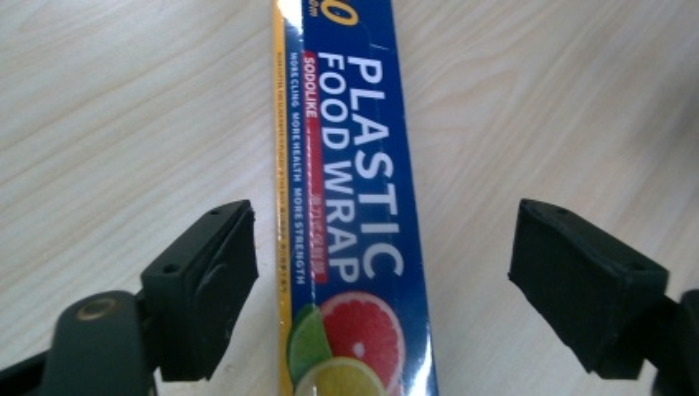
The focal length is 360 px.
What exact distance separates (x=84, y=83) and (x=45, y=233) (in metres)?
0.07

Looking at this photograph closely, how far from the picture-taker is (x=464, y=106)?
20.9 centimetres

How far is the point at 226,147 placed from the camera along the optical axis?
176mm

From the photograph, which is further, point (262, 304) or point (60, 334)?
point (262, 304)

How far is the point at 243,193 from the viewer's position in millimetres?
171

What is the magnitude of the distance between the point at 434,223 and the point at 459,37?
0.402 feet

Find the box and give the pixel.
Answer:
(355, 215)

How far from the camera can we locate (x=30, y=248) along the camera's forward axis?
148 millimetres

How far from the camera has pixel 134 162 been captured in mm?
166

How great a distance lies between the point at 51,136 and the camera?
0.16m

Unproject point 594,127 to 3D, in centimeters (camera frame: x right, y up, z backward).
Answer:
(15.4, 4.4, -22.3)

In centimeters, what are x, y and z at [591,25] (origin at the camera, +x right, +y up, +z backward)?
(16.9, 12.1, -24.8)

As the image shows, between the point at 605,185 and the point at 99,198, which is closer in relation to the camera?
the point at 99,198

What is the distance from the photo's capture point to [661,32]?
10.25 inches

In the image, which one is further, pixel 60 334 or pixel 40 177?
pixel 40 177

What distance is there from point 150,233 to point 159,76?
0.08m

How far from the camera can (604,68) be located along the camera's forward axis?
23.9 centimetres

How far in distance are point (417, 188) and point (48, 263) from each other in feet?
0.56
